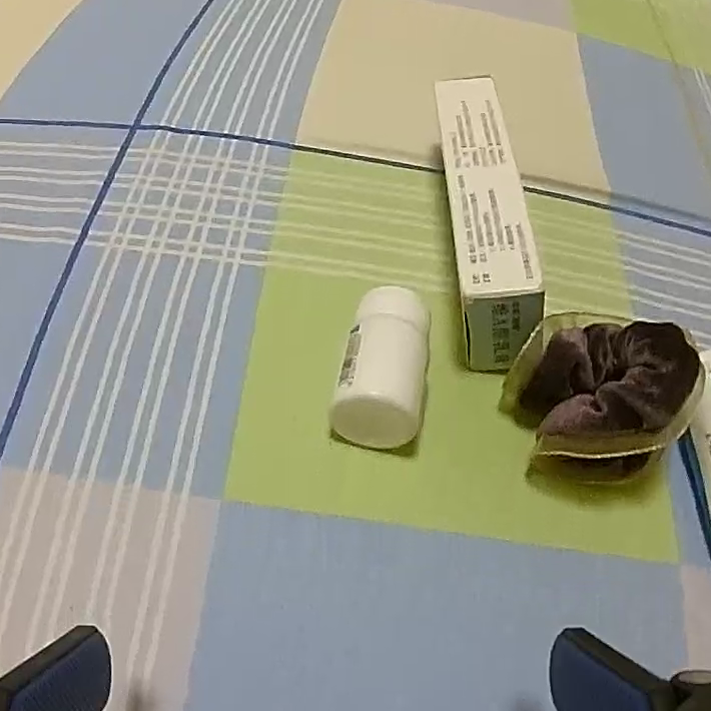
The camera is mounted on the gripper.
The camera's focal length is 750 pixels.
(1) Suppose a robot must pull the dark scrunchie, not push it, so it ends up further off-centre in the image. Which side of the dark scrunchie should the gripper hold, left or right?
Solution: Right
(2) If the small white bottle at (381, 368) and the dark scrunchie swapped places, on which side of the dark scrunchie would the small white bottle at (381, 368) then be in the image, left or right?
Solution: Right
